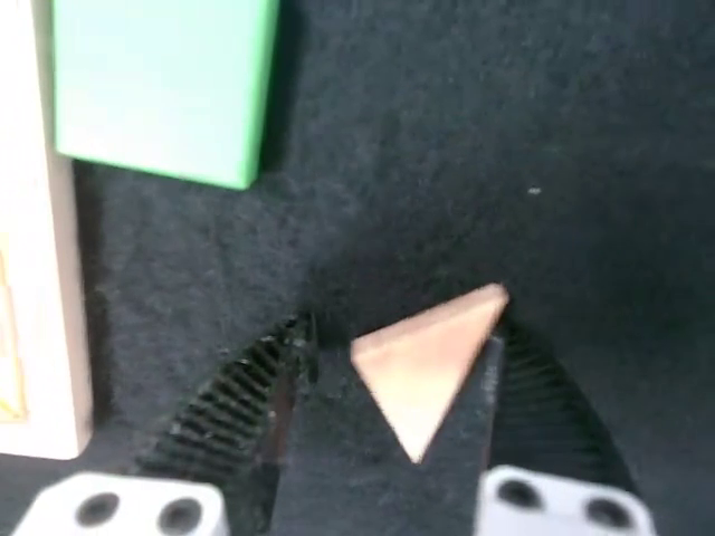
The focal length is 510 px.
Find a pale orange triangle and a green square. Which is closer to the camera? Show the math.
Pale orange triangle: at (430, 363), depth ≈ 11.2 cm
Green square: at (162, 84), depth ≈ 8.9 cm
Compare the depths: 8.9 < 11.2
Closer to the camera: green square
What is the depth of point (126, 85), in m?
0.089
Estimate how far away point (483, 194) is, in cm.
10.2
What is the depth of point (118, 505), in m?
0.074
